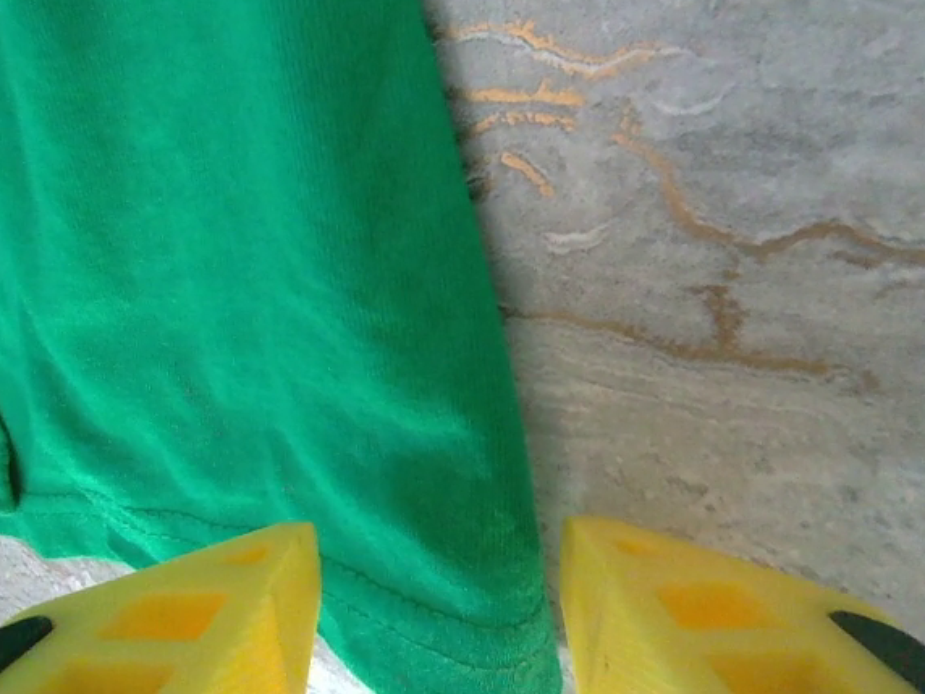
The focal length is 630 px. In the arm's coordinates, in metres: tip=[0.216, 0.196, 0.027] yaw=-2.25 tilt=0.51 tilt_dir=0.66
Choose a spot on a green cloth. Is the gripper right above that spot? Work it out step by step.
Green cloth: pixel (206, 317)
Spot straight below the gripper: (448, 536)
Error right in the picture ~ -0.051 m
Error up in the picture ~ 0.027 m
Picture right, in the arm's axes = (cos(yaw), sin(yaw)) = (cos(-2.25), sin(-2.25)) = (-0.628, -0.778)
Picture up, in the arm's axes = (-sin(yaw), cos(yaw)) = (0.778, -0.628)
Move = error right * picture right + error up * picture up = -0.051 * (-0.628, -0.778) + 0.027 * (0.778, -0.628) = (0.053, 0.023) m
Goal = tip + move = (0.216, 0.196) + (0.053, 0.023) = (0.269, 0.219) m
Distance to move = sqrt(0.053**2 + 0.023**2) = 0.058 m
Lined up (within 0.02 m)? 0.058 >= 0.02, so no
